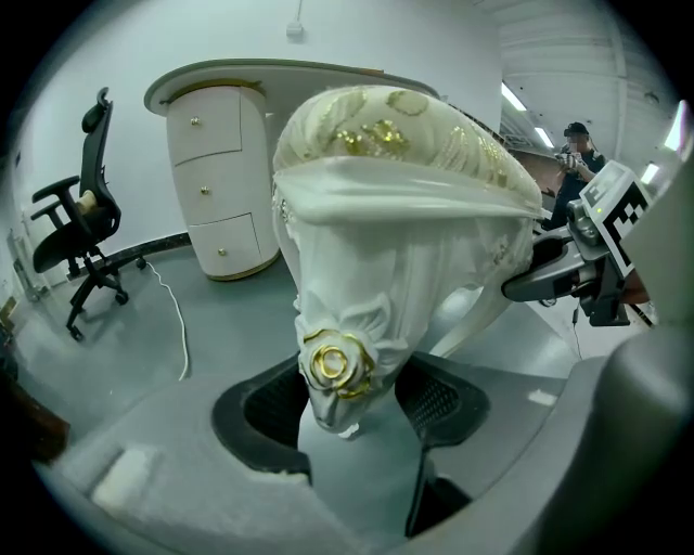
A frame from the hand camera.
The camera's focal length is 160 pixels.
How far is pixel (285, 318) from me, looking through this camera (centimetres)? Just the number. 48.7
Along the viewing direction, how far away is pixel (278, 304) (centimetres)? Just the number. 53.6
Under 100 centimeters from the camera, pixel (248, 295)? yes
